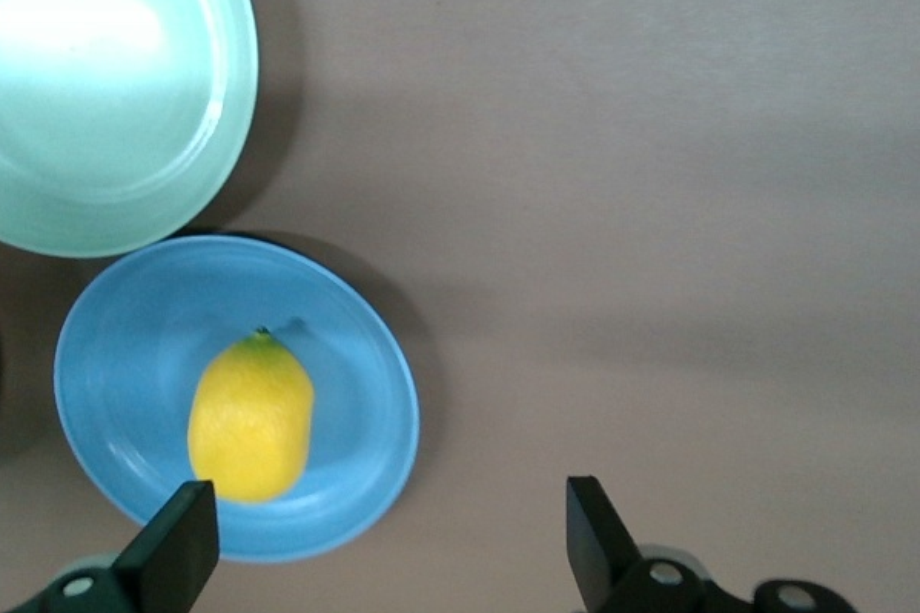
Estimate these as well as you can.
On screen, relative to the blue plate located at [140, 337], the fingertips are lower.
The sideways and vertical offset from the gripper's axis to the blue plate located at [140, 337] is 148 millimetres to the left and 4 millimetres up.
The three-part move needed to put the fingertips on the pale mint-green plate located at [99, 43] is 147 millimetres to the left, 153 millimetres up and 137 millimetres forward.
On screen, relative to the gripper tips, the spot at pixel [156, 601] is lower.
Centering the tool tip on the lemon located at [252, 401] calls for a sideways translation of 74 millimetres to the left.
